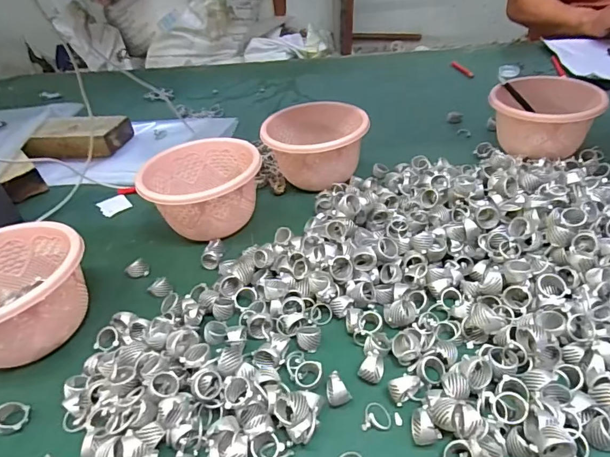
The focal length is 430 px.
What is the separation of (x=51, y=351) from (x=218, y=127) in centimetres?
51.8

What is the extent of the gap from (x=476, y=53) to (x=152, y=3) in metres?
1.537

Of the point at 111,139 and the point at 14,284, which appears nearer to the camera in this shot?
the point at 14,284

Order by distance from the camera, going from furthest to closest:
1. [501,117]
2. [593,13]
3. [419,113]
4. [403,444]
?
[593,13] > [419,113] > [501,117] > [403,444]

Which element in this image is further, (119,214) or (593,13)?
(593,13)

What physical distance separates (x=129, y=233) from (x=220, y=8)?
1.422 metres

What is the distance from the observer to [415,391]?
34.5 centimetres

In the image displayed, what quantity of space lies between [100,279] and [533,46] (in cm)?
105.9

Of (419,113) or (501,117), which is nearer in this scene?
(501,117)

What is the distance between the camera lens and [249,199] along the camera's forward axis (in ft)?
1.810

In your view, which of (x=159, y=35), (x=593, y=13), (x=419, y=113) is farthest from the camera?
(x=159, y=35)

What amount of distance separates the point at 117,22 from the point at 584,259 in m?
2.124

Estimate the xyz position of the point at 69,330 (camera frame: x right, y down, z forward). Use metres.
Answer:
(-0.236, 0.104, 0.452)

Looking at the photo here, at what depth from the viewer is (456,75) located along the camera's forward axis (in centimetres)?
91.8

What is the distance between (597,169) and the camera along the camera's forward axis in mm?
556

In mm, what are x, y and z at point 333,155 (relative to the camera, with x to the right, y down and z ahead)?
(42, -103, 607)

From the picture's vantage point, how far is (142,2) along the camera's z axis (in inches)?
76.54

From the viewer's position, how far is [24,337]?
420 mm

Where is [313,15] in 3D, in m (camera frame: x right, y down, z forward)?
(0.042, -1.011, 2.036)

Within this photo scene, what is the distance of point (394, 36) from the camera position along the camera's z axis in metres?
2.046

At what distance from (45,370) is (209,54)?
1665mm

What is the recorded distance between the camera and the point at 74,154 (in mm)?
826

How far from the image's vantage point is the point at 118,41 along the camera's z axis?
1.973 metres
